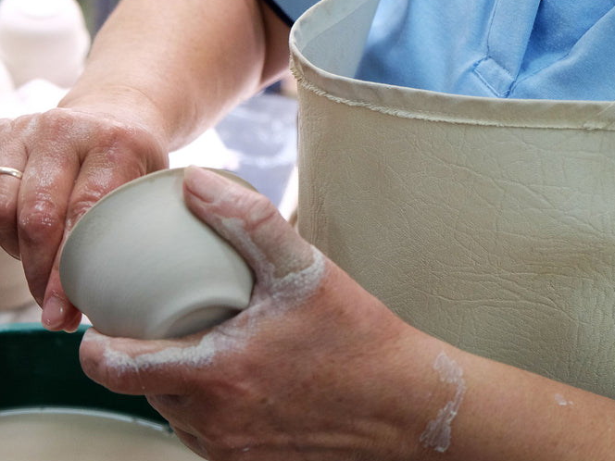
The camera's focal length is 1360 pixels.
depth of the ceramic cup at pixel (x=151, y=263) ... 57cm
